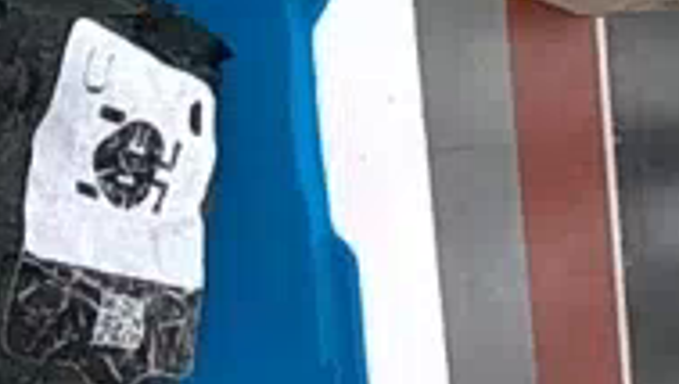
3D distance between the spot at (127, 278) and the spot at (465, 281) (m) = 1.891
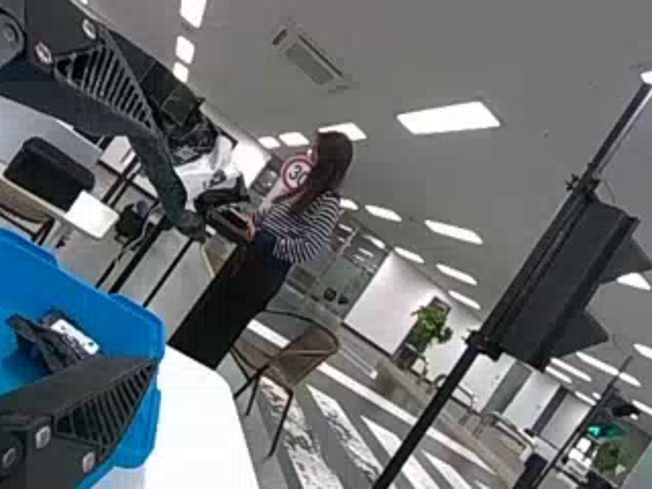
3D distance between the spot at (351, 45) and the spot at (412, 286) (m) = 3.818
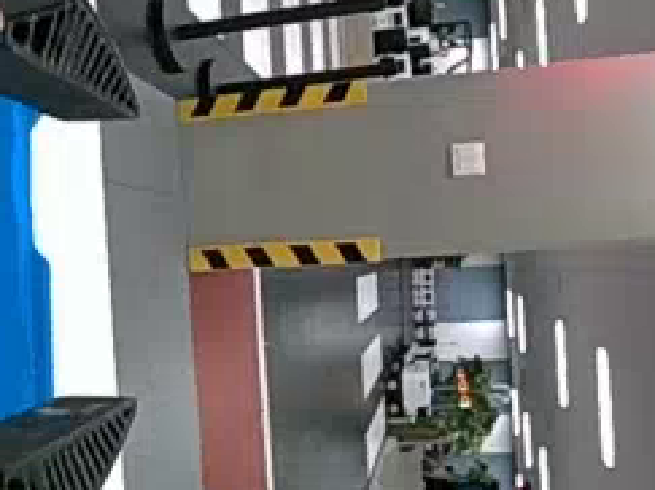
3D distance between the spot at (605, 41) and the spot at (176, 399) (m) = 5.254
